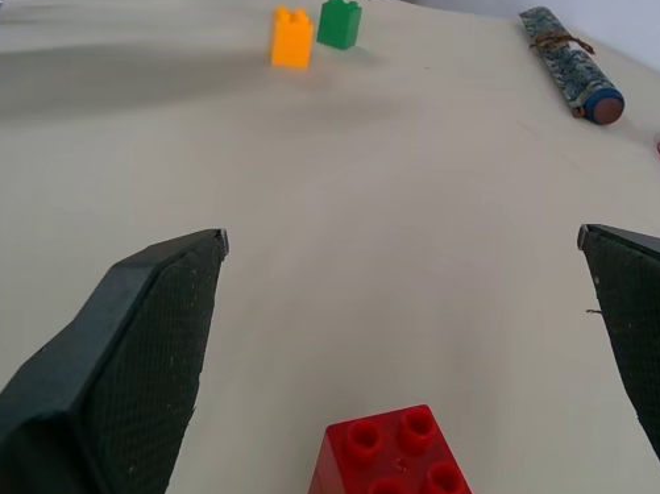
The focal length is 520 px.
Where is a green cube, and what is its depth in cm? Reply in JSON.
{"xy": [341, 13], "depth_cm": 49.3}
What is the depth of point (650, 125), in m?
0.529
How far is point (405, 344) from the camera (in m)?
0.213
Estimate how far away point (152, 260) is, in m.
0.076
